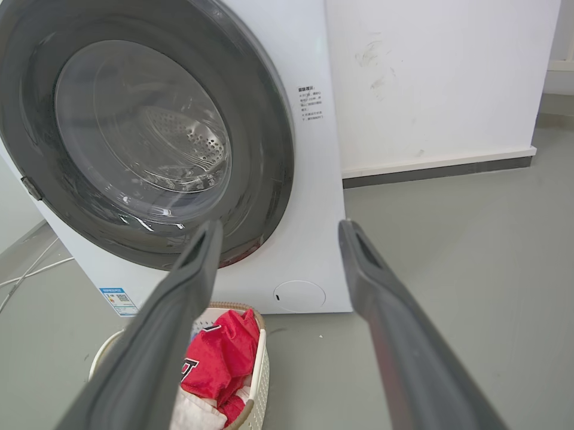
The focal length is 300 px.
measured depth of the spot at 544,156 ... 1086 mm
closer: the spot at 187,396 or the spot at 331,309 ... the spot at 187,396
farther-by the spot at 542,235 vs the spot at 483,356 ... 216 mm
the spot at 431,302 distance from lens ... 688 mm
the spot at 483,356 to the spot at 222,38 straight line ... 694 mm
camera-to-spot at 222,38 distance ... 323 mm
